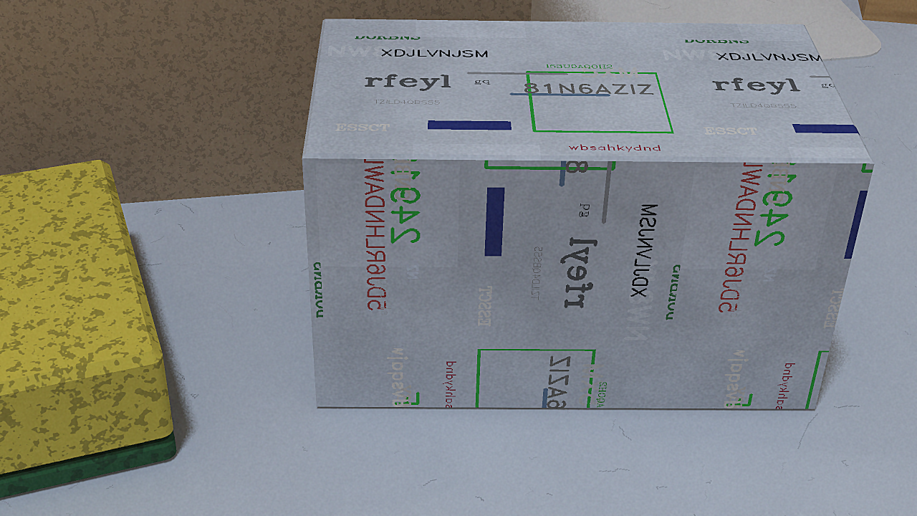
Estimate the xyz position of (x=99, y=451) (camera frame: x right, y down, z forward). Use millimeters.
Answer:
(-80, 43, 296)

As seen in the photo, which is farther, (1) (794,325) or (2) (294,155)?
(2) (294,155)

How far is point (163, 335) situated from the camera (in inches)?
13.41

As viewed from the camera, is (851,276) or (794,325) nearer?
(794,325)

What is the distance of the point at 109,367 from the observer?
0.931 ft

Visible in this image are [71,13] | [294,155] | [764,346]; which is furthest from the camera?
[294,155]

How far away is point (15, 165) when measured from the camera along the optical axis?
0.38m

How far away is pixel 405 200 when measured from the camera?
284 millimetres

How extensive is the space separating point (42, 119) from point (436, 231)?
5.52 inches

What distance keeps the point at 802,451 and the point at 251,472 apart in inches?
5.04

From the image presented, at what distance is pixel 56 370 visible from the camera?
28.1cm

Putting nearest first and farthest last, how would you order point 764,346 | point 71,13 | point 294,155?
point 764,346 < point 71,13 < point 294,155

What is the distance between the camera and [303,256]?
1.211 ft

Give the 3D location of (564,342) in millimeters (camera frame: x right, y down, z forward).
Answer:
(25, 20, 308)

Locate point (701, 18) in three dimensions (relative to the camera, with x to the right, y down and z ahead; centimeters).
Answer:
(9.0, -8.9, 49.3)

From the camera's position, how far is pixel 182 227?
37.9 cm

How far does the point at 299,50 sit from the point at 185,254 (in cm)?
6.5

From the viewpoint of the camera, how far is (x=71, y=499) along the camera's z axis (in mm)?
294

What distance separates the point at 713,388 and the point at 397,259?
0.276 feet

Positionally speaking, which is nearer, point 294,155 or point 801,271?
point 801,271

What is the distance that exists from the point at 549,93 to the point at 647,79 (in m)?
0.03

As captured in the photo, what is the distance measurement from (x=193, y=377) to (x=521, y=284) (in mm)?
88

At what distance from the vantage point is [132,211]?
15.18 inches
